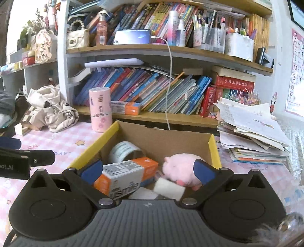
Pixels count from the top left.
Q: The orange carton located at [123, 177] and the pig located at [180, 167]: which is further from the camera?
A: The pig
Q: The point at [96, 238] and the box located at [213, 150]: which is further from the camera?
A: The box located at [213, 150]
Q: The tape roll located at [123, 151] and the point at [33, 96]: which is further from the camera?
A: The point at [33, 96]
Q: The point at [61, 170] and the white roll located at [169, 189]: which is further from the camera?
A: The point at [61, 170]
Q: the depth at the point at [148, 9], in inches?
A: 17.7in
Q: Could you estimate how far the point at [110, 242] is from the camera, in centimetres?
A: 3.4cm
